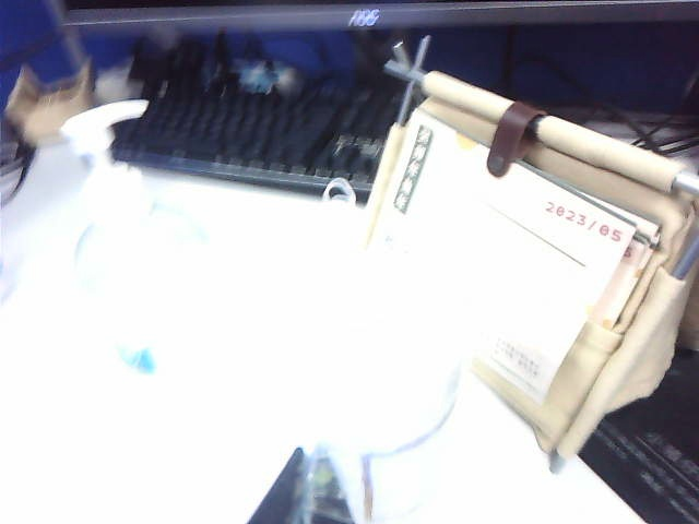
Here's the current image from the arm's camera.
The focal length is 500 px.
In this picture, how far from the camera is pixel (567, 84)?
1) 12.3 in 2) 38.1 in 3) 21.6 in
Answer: 3
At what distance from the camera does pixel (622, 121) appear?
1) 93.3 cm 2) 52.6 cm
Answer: 2
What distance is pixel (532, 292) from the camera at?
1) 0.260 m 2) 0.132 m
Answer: 1
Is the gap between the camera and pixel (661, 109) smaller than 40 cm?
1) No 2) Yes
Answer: 1
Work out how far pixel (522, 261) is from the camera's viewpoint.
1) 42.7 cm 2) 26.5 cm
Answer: 2
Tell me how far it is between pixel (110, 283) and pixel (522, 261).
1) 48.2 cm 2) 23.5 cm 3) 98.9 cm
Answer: 2
